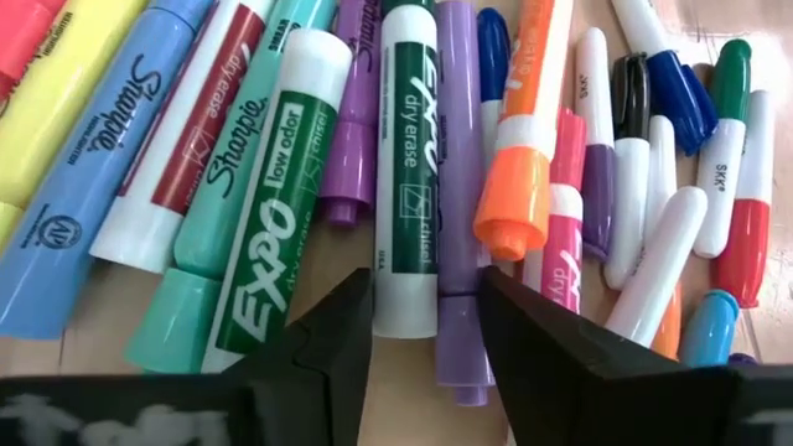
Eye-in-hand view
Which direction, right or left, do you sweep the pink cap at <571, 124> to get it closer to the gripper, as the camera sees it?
left
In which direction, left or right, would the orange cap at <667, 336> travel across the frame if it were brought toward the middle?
left
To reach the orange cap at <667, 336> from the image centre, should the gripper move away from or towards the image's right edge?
towards
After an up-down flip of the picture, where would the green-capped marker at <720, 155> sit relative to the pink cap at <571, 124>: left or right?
right
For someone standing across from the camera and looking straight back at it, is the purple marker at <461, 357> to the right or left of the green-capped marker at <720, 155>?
right
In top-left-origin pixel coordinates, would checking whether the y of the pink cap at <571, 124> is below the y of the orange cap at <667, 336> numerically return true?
yes
